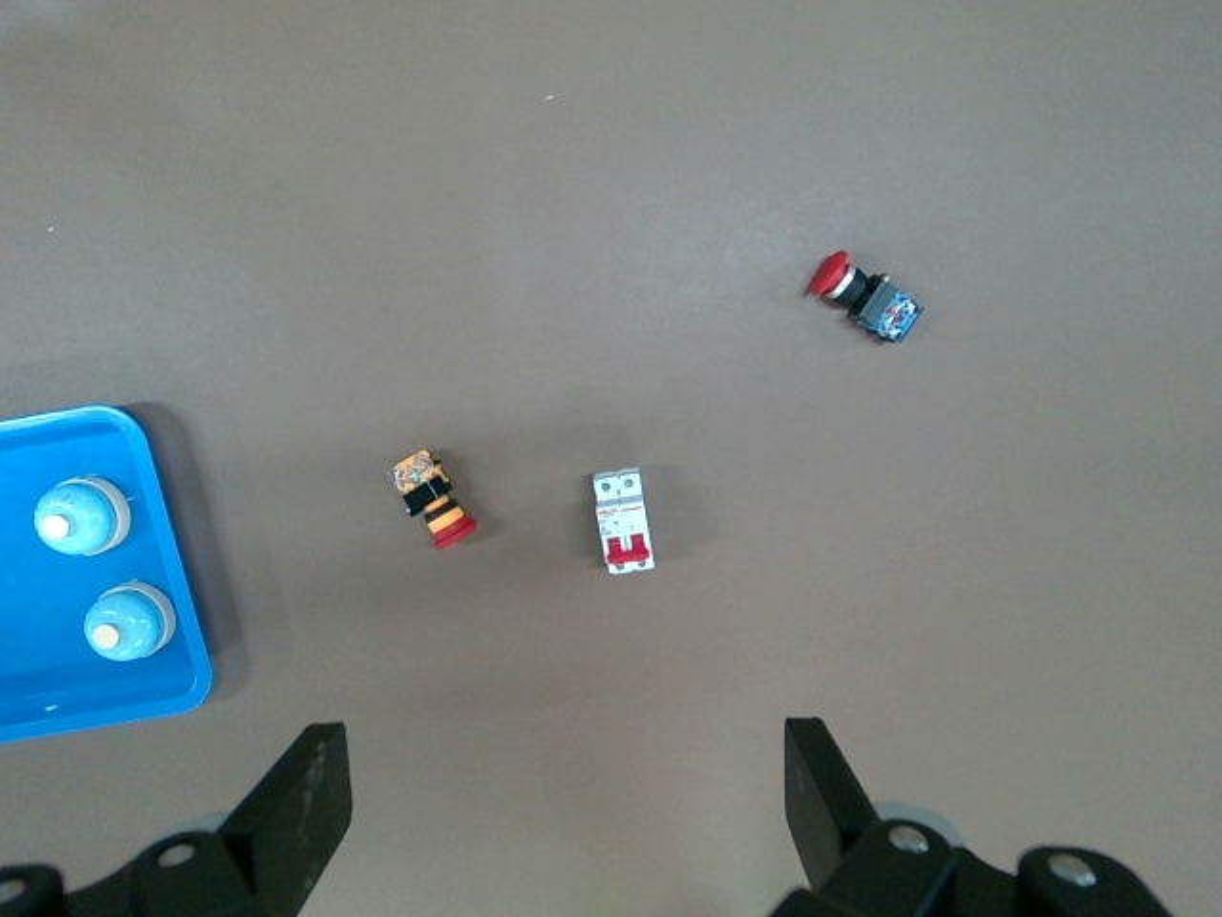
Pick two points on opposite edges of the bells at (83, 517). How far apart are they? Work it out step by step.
Real size: about 6.1 cm
Edges: (83, 478), (83, 554)
Apparent size = 554 - 478 = 76 px
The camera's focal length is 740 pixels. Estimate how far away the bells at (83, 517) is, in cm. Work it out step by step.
Distance from the camera = focal length * real size / apparent size = 740 * 6.1 / 76 = 59.4 cm
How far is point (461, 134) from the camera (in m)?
0.562
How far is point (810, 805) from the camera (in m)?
0.128
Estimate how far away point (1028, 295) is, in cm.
57.9
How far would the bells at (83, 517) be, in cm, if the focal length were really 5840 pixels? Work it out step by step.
Distance from the camera = focal length * real size / apparent size = 5840 * 6.1 / 76 = 468.7 cm
